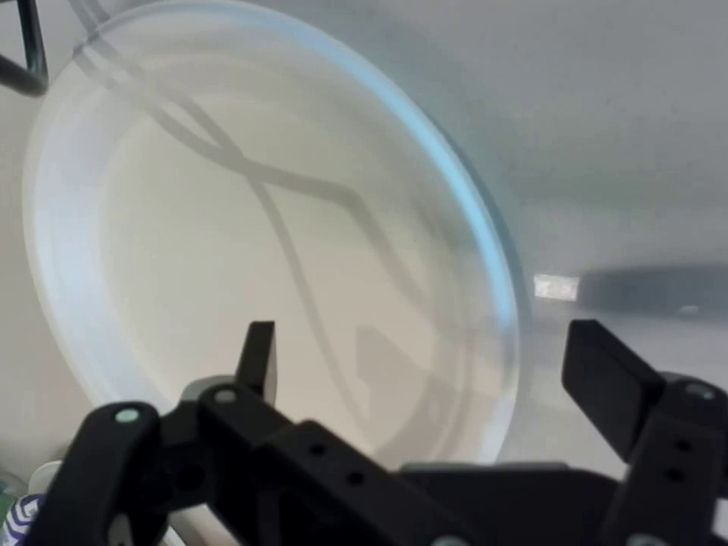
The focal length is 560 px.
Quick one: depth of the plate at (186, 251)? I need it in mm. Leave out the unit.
233

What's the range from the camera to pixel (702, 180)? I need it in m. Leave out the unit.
0.154

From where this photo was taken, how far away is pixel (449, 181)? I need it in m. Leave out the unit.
0.164

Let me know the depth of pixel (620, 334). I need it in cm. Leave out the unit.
17.6

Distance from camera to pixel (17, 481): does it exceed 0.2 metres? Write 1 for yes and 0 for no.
1

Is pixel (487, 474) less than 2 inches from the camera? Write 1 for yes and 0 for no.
0

